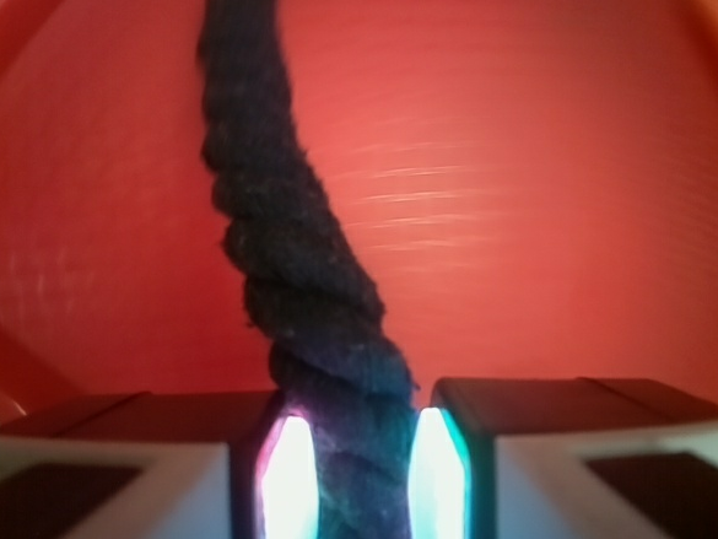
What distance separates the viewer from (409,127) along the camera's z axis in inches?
5.41

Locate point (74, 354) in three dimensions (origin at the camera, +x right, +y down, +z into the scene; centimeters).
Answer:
(-9.4, 2.8, 12.6)

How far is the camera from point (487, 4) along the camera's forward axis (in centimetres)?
13.7

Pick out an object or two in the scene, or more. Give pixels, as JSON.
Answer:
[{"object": "rope", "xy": [297, 253]}]

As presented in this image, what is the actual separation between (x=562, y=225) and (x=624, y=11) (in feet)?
0.286

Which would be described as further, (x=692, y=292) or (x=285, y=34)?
(x=692, y=292)

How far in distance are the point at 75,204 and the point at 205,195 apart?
0.135ft

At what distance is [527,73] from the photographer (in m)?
0.143

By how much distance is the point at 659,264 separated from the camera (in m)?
0.161

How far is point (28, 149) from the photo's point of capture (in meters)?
0.117

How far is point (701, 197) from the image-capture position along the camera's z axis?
162 mm

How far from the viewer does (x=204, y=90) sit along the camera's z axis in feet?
0.409

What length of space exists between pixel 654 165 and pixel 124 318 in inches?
8.06

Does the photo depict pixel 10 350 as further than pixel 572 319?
No

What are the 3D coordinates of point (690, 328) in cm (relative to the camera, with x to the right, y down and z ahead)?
(14.4, 2.5, 16.8)

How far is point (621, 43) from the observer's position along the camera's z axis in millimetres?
148

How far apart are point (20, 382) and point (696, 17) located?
0.287 metres
